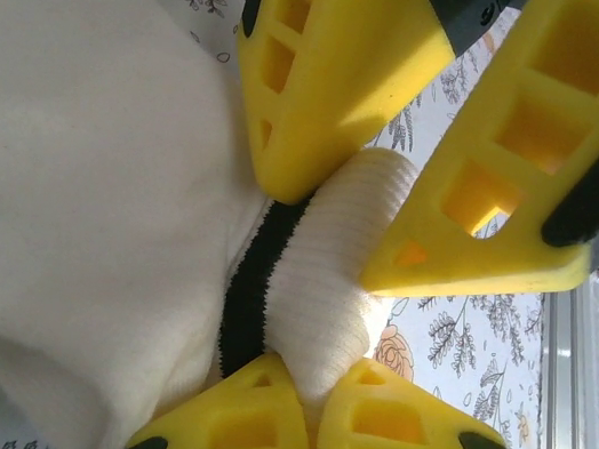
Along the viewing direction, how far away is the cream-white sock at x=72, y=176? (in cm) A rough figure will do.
Close to 9 centimeters.
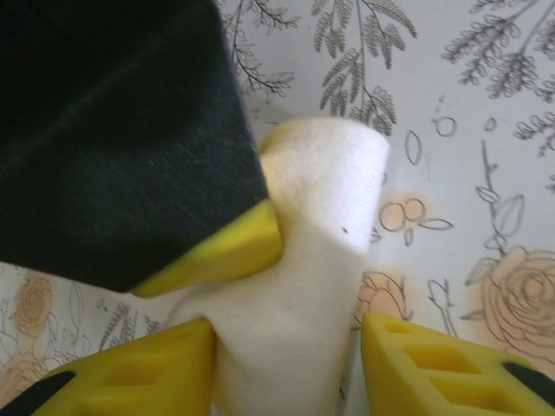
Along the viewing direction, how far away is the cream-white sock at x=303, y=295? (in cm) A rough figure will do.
Close to 8 centimeters.
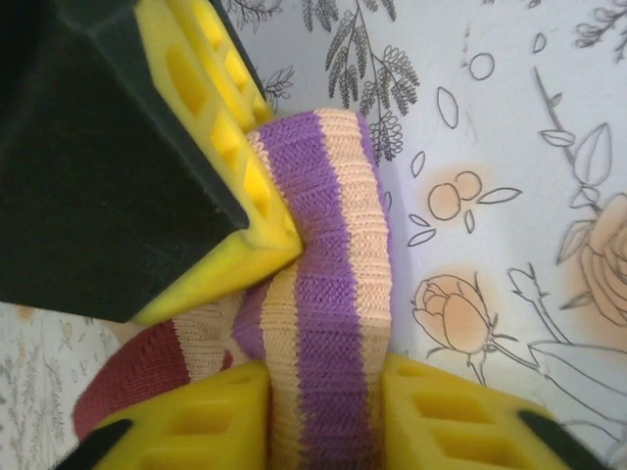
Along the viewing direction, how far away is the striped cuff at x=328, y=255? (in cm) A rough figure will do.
Close to 8 centimeters.
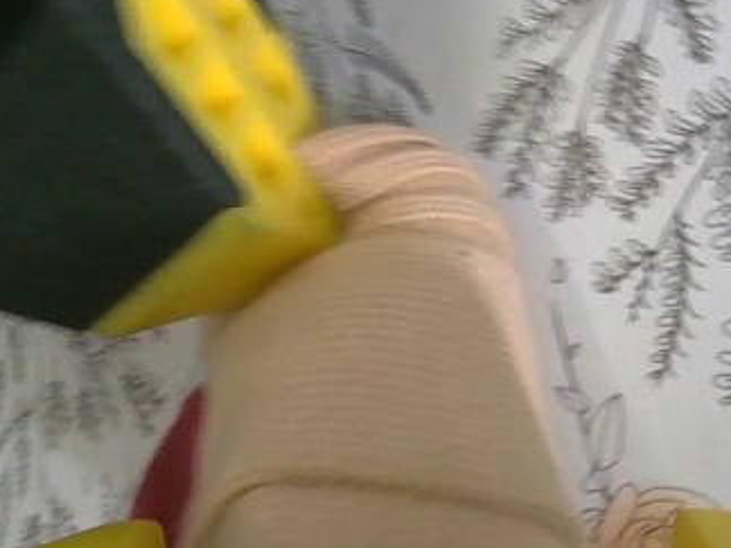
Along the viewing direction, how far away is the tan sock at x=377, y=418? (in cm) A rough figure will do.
Close to 11 centimeters.
